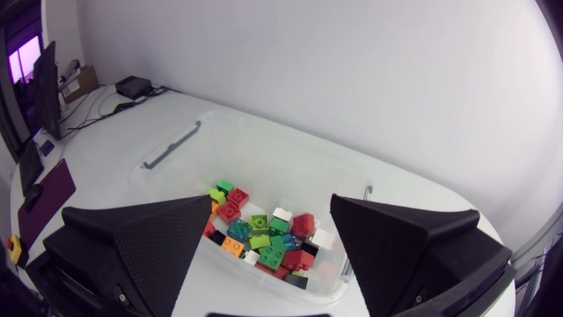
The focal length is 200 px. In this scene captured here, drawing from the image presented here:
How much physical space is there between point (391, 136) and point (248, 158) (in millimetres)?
391

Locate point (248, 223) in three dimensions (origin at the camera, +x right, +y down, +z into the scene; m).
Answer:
(-0.044, 0.133, 0.336)

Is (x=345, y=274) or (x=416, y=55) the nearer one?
(x=345, y=274)

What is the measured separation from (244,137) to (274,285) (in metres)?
0.229

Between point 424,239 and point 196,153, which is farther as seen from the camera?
point 196,153

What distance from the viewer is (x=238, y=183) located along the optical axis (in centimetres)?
38.4

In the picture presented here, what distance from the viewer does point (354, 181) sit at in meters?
0.254

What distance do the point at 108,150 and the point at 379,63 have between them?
81.1cm

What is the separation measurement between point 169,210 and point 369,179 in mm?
233

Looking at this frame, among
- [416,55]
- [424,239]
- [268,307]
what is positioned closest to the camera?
[424,239]

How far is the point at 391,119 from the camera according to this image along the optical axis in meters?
0.449

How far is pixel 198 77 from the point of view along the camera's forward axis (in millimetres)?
683

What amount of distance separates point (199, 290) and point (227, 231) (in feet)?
0.394

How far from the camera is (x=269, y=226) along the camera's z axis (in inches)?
12.80

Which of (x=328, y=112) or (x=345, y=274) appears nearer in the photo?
(x=345, y=274)

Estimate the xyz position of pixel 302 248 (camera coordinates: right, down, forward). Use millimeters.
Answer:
(47, 166, 300)

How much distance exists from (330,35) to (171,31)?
1.941ft

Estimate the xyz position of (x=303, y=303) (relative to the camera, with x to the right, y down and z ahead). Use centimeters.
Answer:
(2.4, 12.7, 12.7)

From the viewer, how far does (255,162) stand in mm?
332

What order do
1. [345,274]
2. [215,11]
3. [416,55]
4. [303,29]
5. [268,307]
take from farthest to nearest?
[215,11]
[303,29]
[416,55]
[268,307]
[345,274]

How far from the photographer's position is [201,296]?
0.807 ft

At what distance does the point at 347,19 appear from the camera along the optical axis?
0.362 m

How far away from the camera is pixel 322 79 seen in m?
0.485
